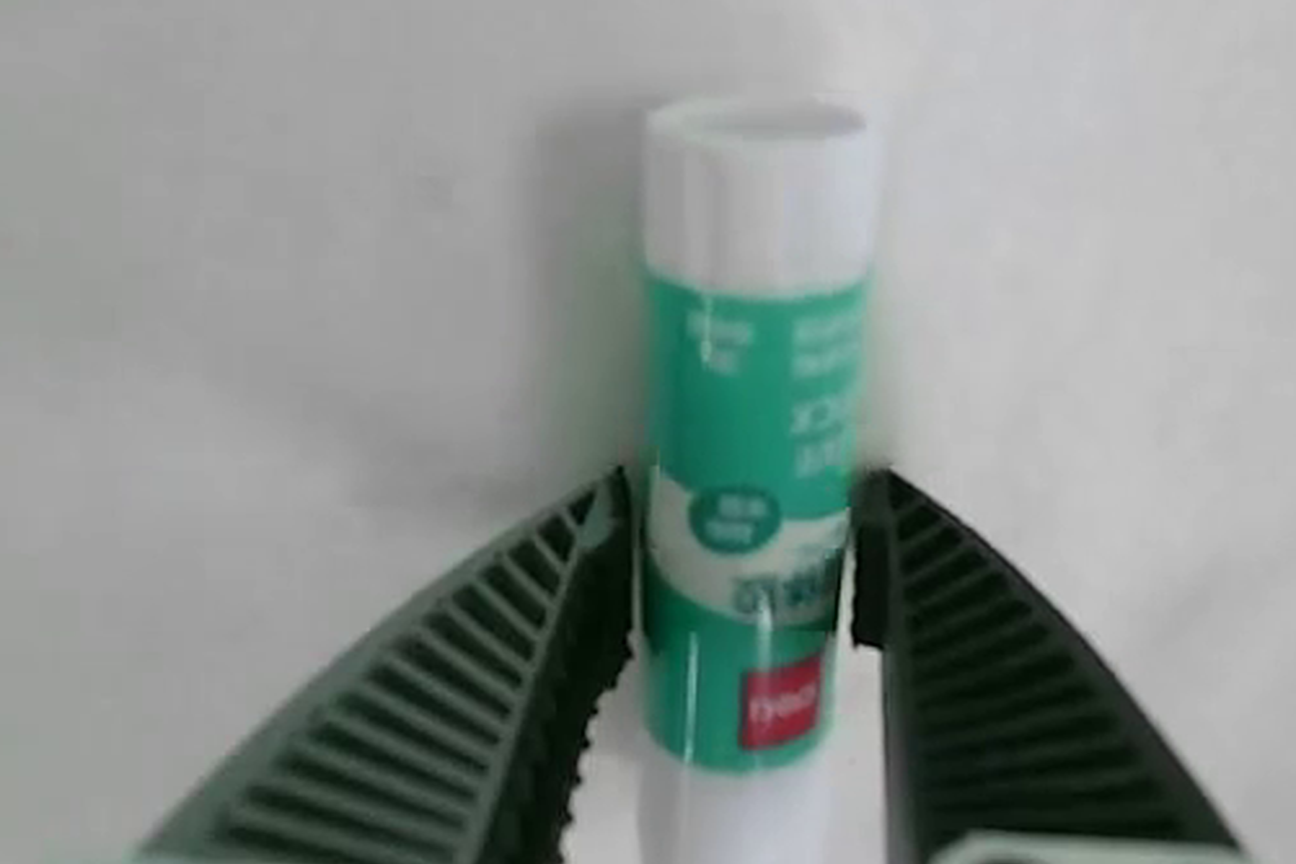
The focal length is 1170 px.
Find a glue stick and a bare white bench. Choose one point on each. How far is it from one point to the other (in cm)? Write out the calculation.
Glue stick: at (759, 327), depth ≈ 11.2 cm
Bare white bench: at (182, 68), depth ≈ 12.0 cm
Difference in the image plane ≈ 6.4 cm
Depth difference = 12.0 - 11.2 = 0.8 cm
Straight-line distance = √(difference in the image plane² + depth difference²) = √(6.4² + 0.8²) = 6.4 cm
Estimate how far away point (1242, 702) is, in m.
0.15
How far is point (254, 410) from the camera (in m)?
0.13
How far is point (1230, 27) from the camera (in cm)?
12.3
